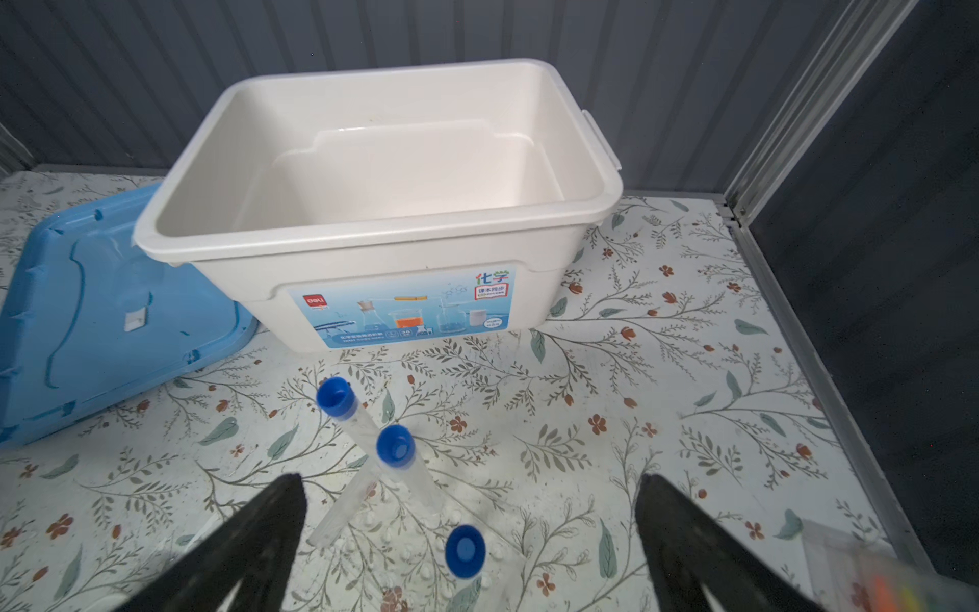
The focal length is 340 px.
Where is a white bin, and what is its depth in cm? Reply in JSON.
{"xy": [371, 265], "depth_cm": 24.0}
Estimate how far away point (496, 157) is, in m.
0.420
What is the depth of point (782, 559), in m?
0.253
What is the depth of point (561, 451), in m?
0.300
